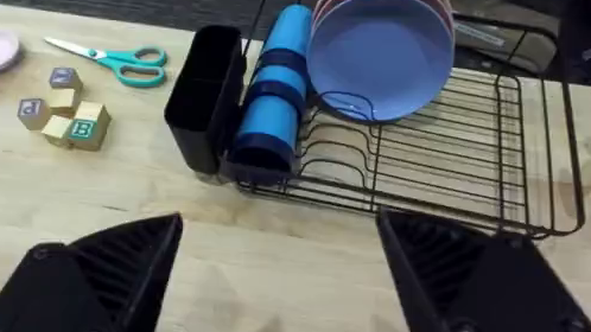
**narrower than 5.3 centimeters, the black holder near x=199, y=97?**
No.

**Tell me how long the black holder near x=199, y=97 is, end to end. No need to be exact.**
17 centimeters.

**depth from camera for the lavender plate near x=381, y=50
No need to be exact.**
54 centimeters.

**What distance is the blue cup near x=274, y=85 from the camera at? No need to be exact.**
53 centimeters.

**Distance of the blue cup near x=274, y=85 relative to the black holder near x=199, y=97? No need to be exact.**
9 centimeters.

